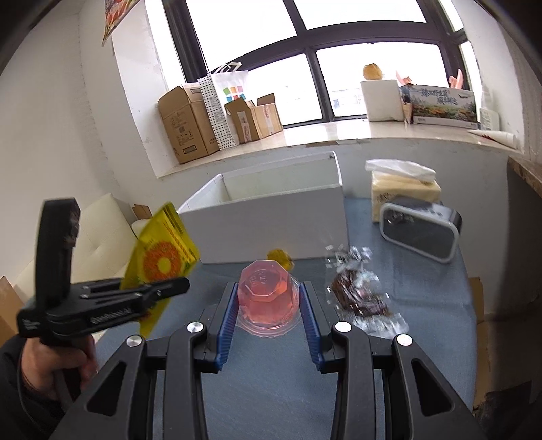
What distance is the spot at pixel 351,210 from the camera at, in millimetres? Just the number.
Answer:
423
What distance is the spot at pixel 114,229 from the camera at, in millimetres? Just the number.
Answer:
1072
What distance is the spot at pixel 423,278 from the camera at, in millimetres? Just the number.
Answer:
225
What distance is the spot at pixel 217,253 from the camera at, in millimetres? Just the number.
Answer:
381
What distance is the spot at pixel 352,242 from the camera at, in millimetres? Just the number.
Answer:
338
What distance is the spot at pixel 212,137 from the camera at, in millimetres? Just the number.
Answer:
914
